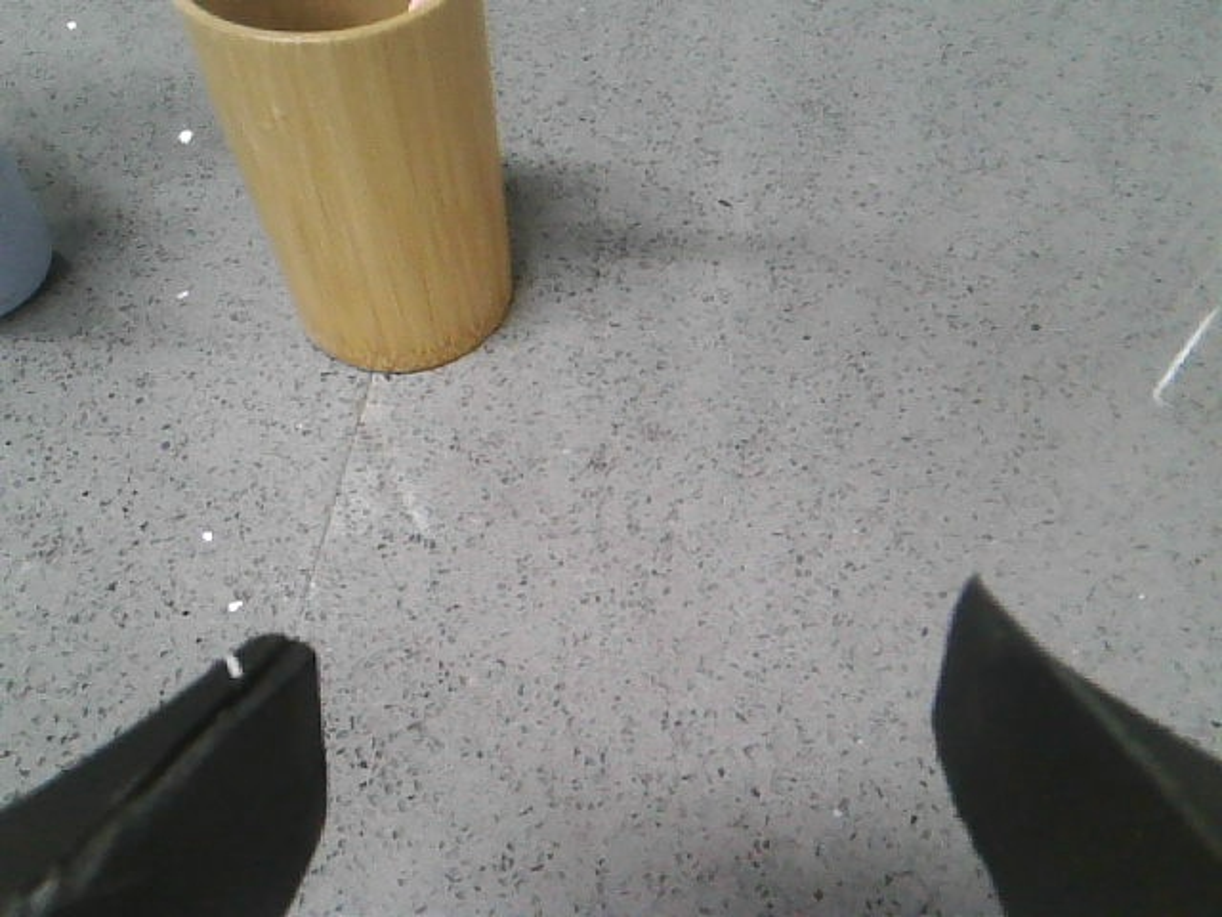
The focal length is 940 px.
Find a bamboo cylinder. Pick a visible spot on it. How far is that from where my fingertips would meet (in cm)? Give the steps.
Where the fingertips would meet: at (629, 694), depth ≈ 11.7 cm
Bamboo cylinder: at (354, 106), depth ≈ 24.4 cm
Ahead = object depth - fingertip depth = 24.4 - 11.7 = 12.7 cm
Right of the fingertips ≈ -6.8 cm
Down from the fingertips ≈ -11.7 cm
Straight-line distance = sqrt(ahead^2 + right^2 + down^2) = sqrt(12.7^2 + (-6.8)^2 + (-11.7)^2) = 18.6 cm
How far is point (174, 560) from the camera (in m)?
0.296
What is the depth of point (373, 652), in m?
0.279
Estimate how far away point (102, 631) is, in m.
0.284
